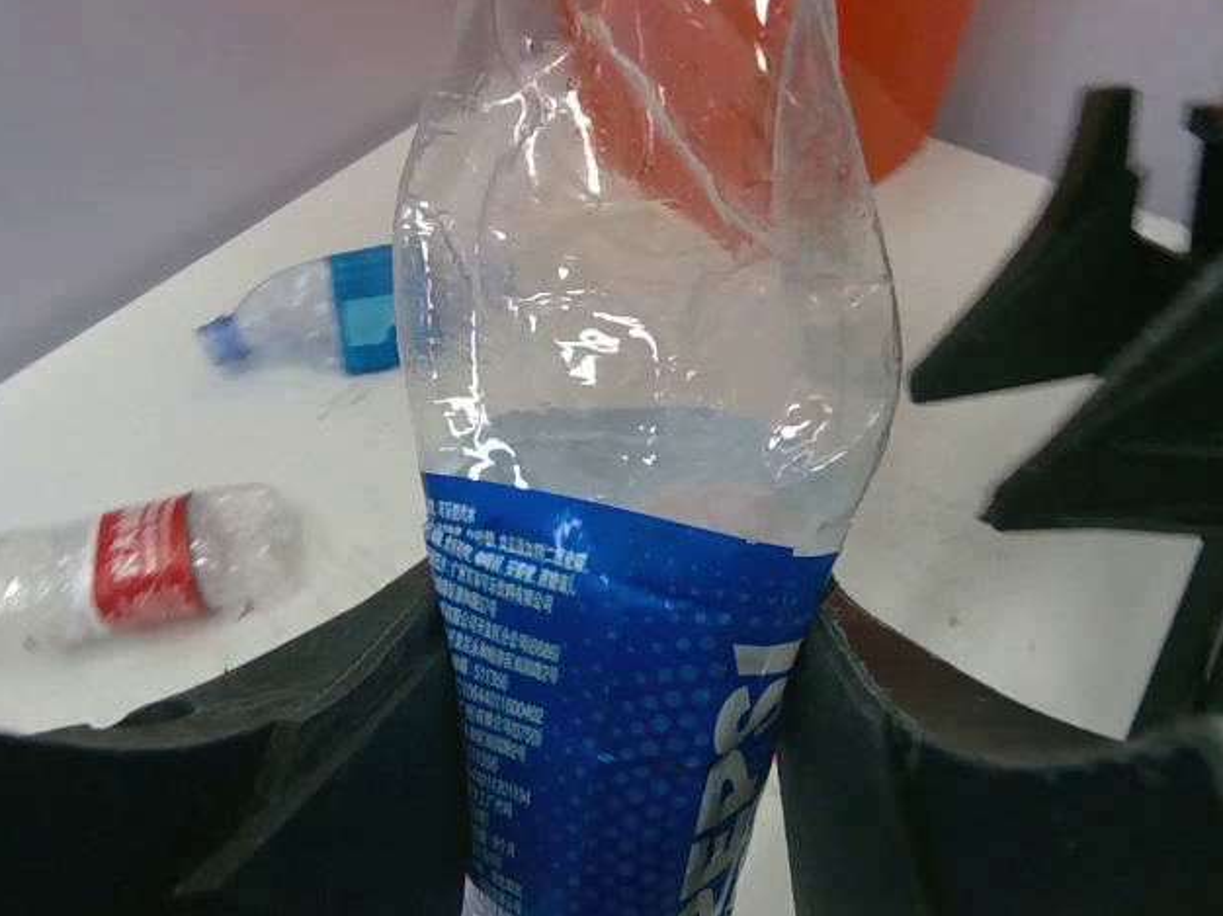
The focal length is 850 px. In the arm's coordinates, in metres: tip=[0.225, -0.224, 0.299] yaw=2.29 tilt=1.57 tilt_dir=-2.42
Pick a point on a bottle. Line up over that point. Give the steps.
Bottle: pixel (186, 557)
Where the gripper would land: (626, 557)
Error right in the image ≈ -0.240 m
Error up in the image ≈ 0.151 m
Image right, in the arm's axes = (cos(yaw), sin(yaw)) = (cos(2.29), sin(2.29)) = (-0.659, 0.752)
Image up, in the arm's axes = (-sin(yaw), cos(yaw)) = (-0.752, -0.659)
Move = error right × image right + error up × image up = -0.240 × (-0.659, 0.752) + 0.151 × (-0.752, -0.659) = (0.045, -0.280) m
Goal = tip + move = (0.225, -0.224) + (0.045, -0.280) = (0.270, -0.504) m
Length of the move = √(0.045² + (-0.280)²) = 0.284 m
Lined up to begin with (within 0.02 m)? 0.284 ≥ 0.02, so no
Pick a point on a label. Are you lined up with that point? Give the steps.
Label: pixel (145, 588)
Where the gripper would land: (626, 557)
Error right in the image ≈ -0.258 m
Error up in the image ≈ 0.135 m, ignoring height (the point only appears below the landing spot because of the viewpoint)
Image right, in the arm's axes = (cos(yaw), sin(yaw)) = (cos(2.29), sin(2.29)) = (-0.659, 0.752)
Image up, in the arm's axes = (-sin(yaw), cos(yaw)) = (-0.752, -0.659)
Move = error right × image right + error up × image up = -0.258 × (-0.659, 0.752) + 0.135 × (-0.752, -0.659) = (0.069, -0.283) m
Goal = tip + move = (0.225, -0.224) + (0.069, -0.283) = (0.294, -0.507) m
Length of the move = √(0.069² + (-0.283)²) = 0.291 m
Lined up (within 0.02 m)? 0.291 ≥ 0.02, so no
